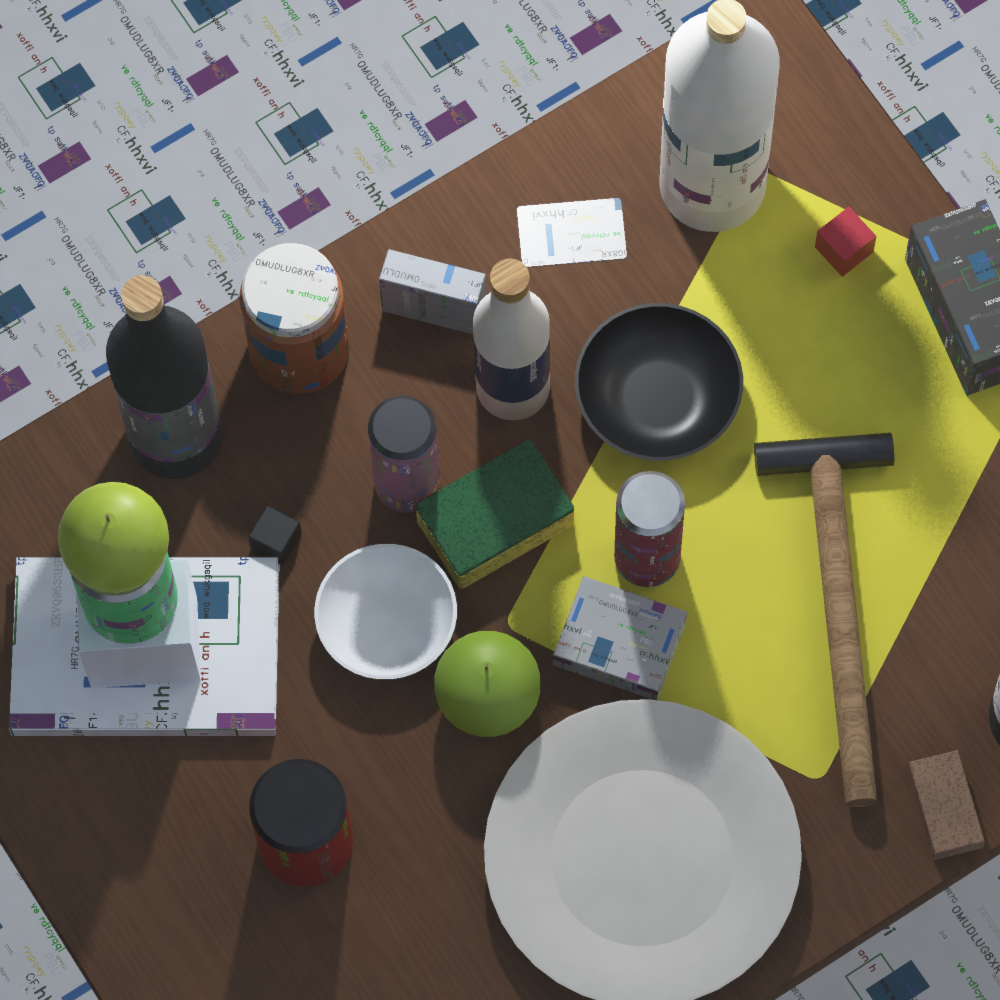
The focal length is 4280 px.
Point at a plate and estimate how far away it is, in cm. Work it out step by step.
Position in the image: (642, 852)
Edges: (484, 849), (800, 849)
Size in the image = 800 − 484 = 316 px
Actual size ≈ 24.5 cm
Depth = focal length × actual size ÷ size in the image = 4280 × 24.5 ÷ 316 = 331.8 cm
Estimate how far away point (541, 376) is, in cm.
339.6
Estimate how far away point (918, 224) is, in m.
3.434
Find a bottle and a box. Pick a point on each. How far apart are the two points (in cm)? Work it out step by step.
Bottle: pixel (718, 118), depth ≈ 330.1 cm
Box: pixel (430, 291), depth ≈ 342.3 cm
Offset across the image ≈ 25.8 cm
Depth offset = 342.3 − 330.1 = 12.2 cm
Straight-line distance = √(offset across the image² + depth offset²) = √(25.8² + 12.2²) = 28.5 cm
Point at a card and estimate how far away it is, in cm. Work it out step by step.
Position in the image: (571, 232)
Edges: (520, 236), (623, 228)
Size in the image = √((623 − 520)² + (236 − 228)²) = 103 px
Actual size ≈ 8.5 cm
Depth = focal length × actual size ÷ size in the image = 4280 × 8.5 ÷ 103 = 353.2 cm
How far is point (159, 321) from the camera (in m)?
3.201
